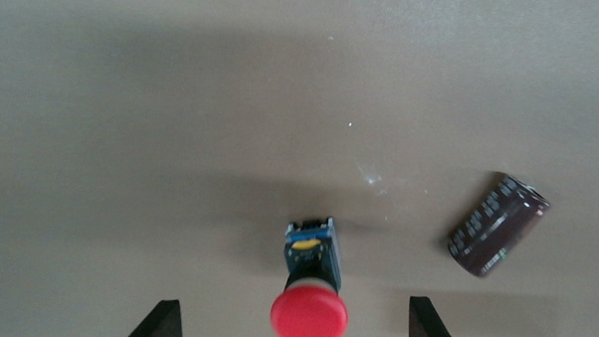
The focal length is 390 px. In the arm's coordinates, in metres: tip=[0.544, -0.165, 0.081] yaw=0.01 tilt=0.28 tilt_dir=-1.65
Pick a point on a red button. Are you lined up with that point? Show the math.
Red button: pixel (308, 315)
Going straight down, the gripper lands at: (308, 206)
Offset right in the picture ≈ 0.003 m
Offset up in the picture ≈ -0.021 m
Picture right, in the arm's axes = (cos(yaw), sin(yaw)) = (cos(0.01), sin(0.01)) = (1.000, 0.010)
Picture up, in the arm's axes = (-sin(yaw), cos(yaw)) = (-0.010, 1.000)
Move = offset right × picture right + offset up × picture up = 0.003 × (1.000, 0.010) + (-0.021) × (-0.010, 1.000) = (0.003, -0.021) m
Goal = tip + move = (0.544, -0.165) + (0.003, -0.021) = (0.547, -0.186) m
Distance to move = √(0.003² + (-0.021)²) = 0.021 m
Lined up (within 0.02 m)? 0.021 ≥ 0.02, so no
